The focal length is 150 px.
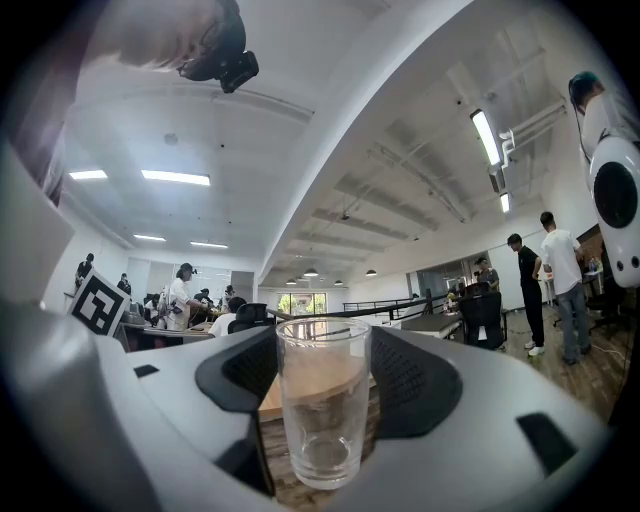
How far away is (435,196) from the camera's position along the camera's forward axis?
3.140 m

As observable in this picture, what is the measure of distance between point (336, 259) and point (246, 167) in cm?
568.6

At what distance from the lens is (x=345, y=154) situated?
3.208ft

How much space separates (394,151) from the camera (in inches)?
84.60

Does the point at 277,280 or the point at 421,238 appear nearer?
the point at 421,238

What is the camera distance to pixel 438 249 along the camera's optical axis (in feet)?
16.469

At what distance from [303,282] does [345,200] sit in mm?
4514

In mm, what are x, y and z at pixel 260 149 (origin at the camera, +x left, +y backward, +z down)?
(1137, -2234, -1877)

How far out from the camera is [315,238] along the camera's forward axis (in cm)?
574.7

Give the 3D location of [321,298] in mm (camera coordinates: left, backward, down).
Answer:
(184, -7247, 2055)

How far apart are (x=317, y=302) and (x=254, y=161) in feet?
20.366

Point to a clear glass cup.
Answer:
(322, 401)

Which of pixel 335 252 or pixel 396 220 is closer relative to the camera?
pixel 396 220

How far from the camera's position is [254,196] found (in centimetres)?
343.0

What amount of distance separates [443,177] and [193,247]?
7.764m

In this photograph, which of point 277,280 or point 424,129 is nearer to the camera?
point 424,129

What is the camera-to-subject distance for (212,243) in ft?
13.219

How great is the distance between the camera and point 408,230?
5.676m
